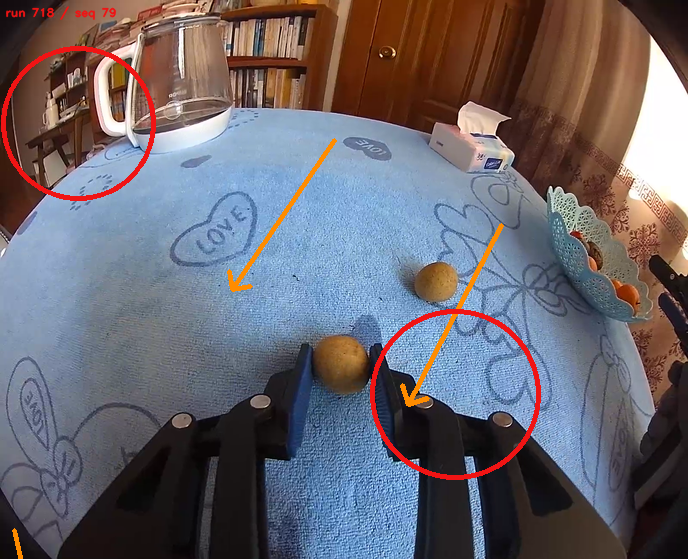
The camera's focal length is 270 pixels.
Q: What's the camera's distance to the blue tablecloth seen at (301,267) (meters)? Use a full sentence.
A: From the viewpoint of this photo, the blue tablecloth seen at (301,267) is 0.164 metres away.
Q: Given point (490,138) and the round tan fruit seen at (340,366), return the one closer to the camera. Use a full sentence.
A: Comparing point (490,138) and the round tan fruit seen at (340,366), the smaller distance from the camera belongs to the round tan fruit seen at (340,366).
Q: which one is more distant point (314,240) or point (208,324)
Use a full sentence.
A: Looking at point (314,240) and point (208,324), the one further back is point (314,240).
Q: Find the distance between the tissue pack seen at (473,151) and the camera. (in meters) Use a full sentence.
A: The distance from the camera to the tissue pack seen at (473,151) is 0.304 metres.
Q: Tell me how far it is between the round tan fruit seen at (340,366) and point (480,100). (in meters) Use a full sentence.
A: A string stretched from the round tan fruit seen at (340,366) to point (480,100) would measure 1.324 metres.
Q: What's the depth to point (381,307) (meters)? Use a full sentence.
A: Seen from the camera, point (381,307) lies at a depth of 0.155 metres.
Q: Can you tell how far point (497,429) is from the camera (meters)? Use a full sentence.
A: Point (497,429) appears at a camera distance of 0.059 metres.
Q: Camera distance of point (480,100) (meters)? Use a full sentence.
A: The photo places point (480,100) at a depth of 0.870 metres.
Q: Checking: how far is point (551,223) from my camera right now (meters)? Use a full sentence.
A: By my estimate, point (551,223) is 0.212 metres from the camera.
